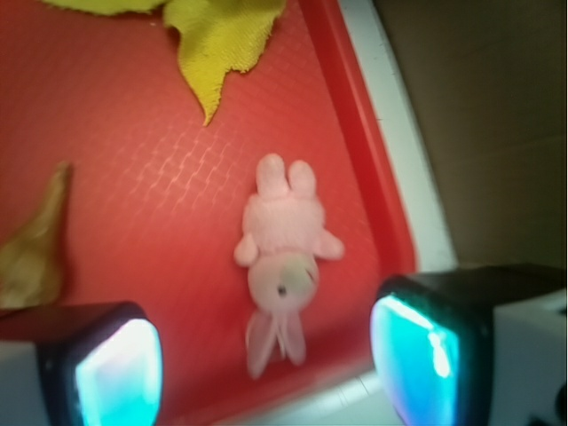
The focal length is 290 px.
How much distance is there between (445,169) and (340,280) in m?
0.095

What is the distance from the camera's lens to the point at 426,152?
186 millimetres

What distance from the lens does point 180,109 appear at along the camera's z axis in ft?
0.507

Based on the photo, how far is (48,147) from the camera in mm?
139

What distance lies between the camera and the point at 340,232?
0.170 metres

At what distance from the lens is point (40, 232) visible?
0.130 meters

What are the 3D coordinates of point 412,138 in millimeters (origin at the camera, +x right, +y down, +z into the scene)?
(92, -51, 186)

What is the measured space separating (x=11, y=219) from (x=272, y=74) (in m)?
0.157

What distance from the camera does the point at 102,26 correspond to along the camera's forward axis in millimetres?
147

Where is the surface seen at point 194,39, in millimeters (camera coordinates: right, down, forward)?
(-41, -97, 154)

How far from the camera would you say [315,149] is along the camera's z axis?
0.557 feet

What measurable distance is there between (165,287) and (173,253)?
0.018 meters

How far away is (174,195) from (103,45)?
8.9 centimetres

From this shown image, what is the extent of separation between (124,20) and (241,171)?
0.344ft

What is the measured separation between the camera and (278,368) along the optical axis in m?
0.150

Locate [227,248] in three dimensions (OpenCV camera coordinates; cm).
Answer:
(-2.2, 1.7, 15.6)

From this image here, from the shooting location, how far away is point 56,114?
0.461ft

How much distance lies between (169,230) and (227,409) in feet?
0.315
